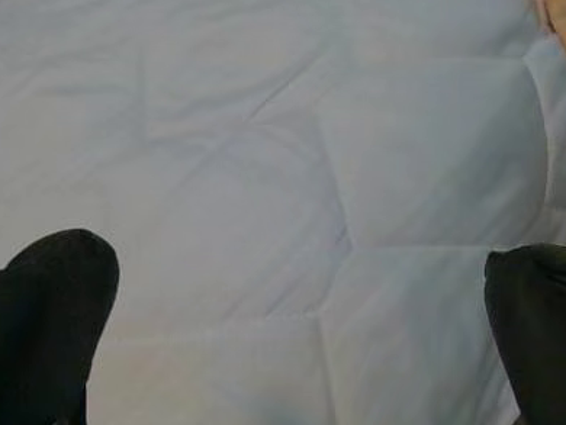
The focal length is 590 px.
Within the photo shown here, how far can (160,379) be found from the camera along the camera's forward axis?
0.845 feet

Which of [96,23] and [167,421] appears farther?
[96,23]

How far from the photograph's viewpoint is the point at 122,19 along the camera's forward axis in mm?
400

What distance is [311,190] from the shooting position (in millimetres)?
296

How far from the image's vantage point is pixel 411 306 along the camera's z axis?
0.28m

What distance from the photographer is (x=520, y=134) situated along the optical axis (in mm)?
322

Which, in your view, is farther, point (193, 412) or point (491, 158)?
point (491, 158)

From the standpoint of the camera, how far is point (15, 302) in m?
0.07

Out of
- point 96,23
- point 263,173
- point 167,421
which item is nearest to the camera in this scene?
point 167,421

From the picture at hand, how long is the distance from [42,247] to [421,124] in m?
0.25

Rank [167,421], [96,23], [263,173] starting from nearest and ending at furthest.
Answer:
1. [167,421]
2. [263,173]
3. [96,23]

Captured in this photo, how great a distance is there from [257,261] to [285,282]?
1.7 centimetres

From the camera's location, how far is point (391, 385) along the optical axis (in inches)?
10.33

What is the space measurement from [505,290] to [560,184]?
0.26 meters

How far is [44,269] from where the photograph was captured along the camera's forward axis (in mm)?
79

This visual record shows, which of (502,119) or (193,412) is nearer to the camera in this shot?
(193,412)

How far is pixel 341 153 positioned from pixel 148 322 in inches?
5.05

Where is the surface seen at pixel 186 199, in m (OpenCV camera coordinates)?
(-0.051, -0.007, 0.305)

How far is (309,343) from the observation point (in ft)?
0.86

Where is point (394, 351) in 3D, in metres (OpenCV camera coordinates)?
(0.049, 0.063, 0.267)

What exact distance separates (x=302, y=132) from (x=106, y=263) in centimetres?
22.7

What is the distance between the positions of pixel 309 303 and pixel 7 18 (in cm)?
33.2

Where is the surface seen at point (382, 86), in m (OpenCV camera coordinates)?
(0.054, -0.069, 0.324)
